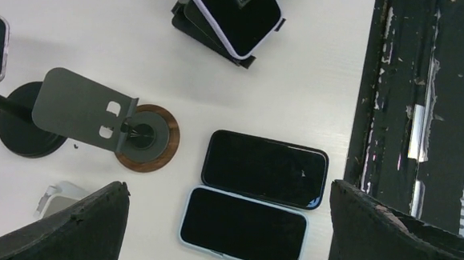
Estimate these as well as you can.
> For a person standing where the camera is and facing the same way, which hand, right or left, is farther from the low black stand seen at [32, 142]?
Right.
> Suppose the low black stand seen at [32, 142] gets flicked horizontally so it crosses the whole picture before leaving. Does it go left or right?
Right.
